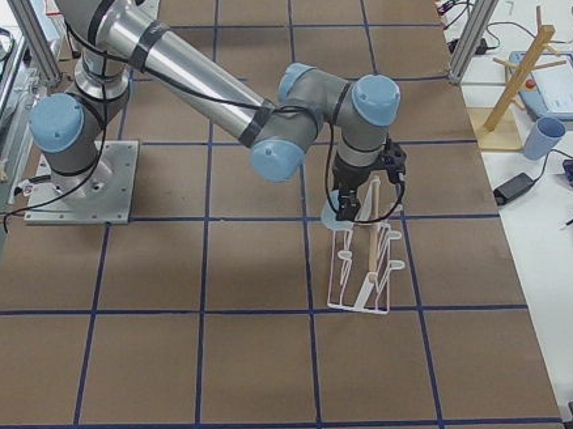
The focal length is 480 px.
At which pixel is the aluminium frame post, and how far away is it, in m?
(488, 7), 1.196 m
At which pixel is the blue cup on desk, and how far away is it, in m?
(547, 131), 1.301 m
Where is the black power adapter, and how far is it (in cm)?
(522, 182), 129.8 cm
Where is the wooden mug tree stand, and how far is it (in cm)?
(500, 126), 139.9 cm
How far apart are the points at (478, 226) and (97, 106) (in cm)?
93.2
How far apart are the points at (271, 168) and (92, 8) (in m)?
0.34
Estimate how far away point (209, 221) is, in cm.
117.6
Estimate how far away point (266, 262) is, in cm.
111.9
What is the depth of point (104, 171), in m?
1.17
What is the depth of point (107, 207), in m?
1.18
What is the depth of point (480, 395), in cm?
96.5
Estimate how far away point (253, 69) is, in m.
1.44
